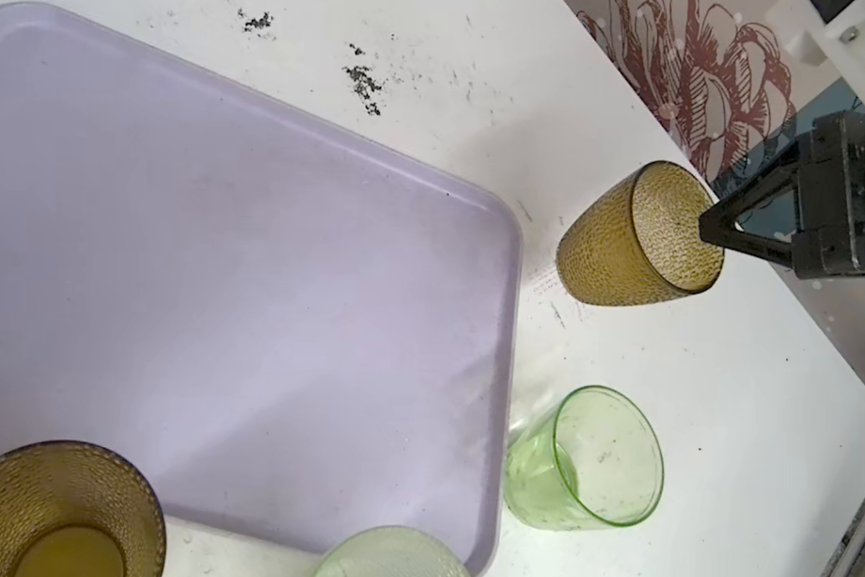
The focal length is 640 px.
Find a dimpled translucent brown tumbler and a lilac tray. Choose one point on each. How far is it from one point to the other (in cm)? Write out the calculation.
Dimpled translucent brown tumbler: pixel (634, 254), depth ≈ 34.2 cm
Lilac tray: pixel (126, 259), depth ≈ 37.4 cm
Offset across the image ≈ 28.8 cm
Depth offset = 37.4 − 34.2 = 3.2 cm
Straight-line distance = √(offset across the image² + depth offset²) = √(28.8² + 3.2²) = 29.0 cm
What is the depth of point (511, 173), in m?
0.53
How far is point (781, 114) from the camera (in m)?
0.61
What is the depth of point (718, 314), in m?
0.55
